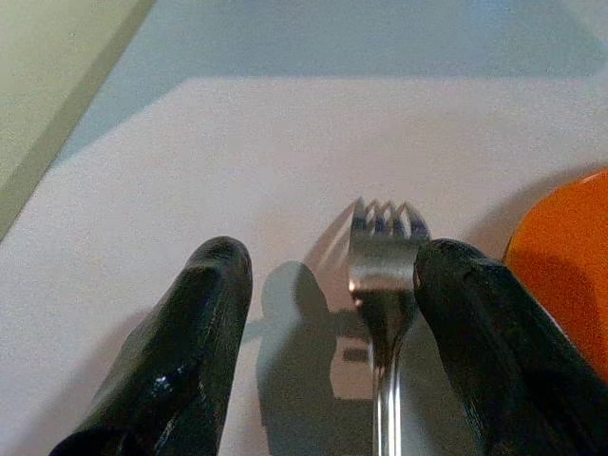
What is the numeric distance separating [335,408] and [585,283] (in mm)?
83

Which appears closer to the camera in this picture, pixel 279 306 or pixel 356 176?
pixel 279 306

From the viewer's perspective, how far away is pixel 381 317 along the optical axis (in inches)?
4.16

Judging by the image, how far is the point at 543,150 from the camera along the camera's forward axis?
156mm

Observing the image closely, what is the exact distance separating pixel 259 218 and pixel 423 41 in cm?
15.8

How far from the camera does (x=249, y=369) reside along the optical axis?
0.343 feet

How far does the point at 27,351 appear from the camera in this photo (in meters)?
0.110

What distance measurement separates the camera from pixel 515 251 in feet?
0.396

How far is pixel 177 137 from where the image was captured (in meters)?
0.171

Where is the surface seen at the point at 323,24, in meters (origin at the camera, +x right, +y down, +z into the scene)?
(0.013, -0.126, 0.240)

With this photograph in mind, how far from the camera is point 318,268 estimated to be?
12.4 cm

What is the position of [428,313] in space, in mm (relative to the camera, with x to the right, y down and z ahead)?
(32, 23, 97)

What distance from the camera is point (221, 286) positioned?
0.255 ft

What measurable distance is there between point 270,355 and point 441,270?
0.171 feet

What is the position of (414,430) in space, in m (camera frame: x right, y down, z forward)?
(0.027, 0.049, 0.091)

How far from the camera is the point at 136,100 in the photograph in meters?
0.192

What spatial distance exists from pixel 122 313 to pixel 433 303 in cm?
9.0

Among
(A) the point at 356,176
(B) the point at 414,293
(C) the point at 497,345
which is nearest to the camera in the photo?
(C) the point at 497,345

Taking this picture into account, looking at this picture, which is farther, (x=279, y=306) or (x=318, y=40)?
(x=318, y=40)

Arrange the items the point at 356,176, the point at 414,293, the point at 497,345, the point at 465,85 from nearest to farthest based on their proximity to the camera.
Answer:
the point at 497,345, the point at 414,293, the point at 356,176, the point at 465,85

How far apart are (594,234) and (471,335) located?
0.277ft

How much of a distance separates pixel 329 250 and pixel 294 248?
12 millimetres

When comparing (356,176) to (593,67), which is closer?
(356,176)
